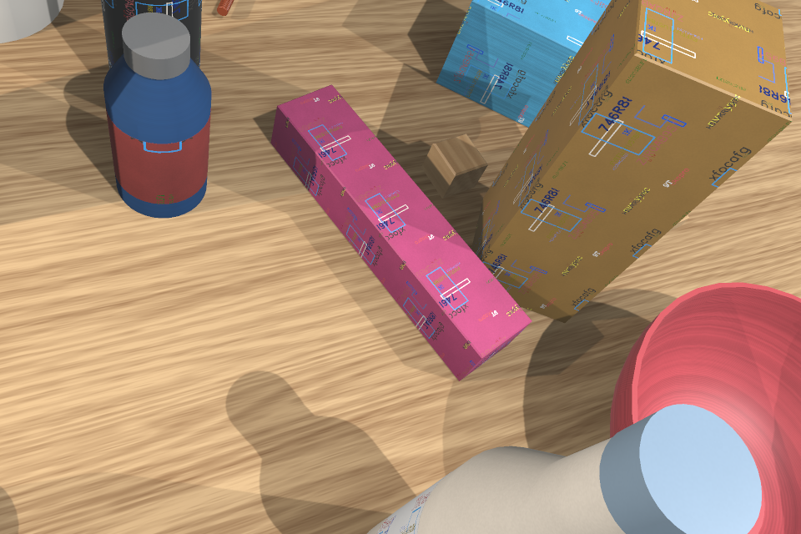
Under 20 centimetres from the camera, pixel (561, 243)?
A. No
B. Yes
Answer:
A. No
What's the camera's distance to the bottle near (158, 118)?
A. 33 centimetres
B. 21 centimetres
C. 52 centimetres
Answer:
A. 33 centimetres
More than 20 centimetres between the camera and the box near (632, 144)?
A. Yes
B. No
Answer:
A. Yes
The box near (632, 144) and the bottle near (158, 118): distance?
A. 13 centimetres
B. 22 centimetres
Answer:
B. 22 centimetres
